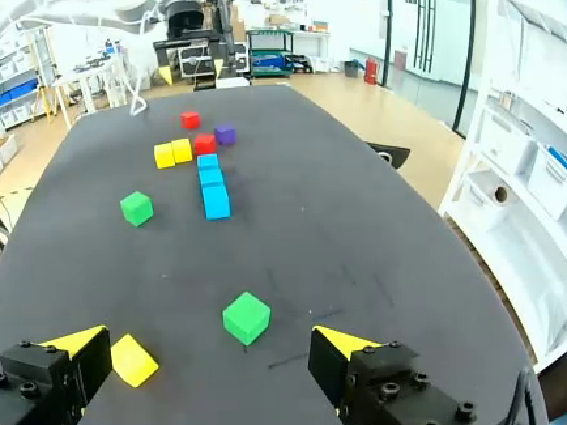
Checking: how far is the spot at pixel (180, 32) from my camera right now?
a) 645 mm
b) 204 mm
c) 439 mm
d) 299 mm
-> c
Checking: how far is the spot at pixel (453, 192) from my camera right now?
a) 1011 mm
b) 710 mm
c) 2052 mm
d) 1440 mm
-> d
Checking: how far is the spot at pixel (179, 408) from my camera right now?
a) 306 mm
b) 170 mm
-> b
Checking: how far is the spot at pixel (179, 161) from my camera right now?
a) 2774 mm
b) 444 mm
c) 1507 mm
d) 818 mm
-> b
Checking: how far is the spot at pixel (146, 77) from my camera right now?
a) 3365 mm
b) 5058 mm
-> a
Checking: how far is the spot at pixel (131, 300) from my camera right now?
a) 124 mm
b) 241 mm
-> b
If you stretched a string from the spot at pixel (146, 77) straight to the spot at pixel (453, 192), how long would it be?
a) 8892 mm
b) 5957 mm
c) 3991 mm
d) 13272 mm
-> c
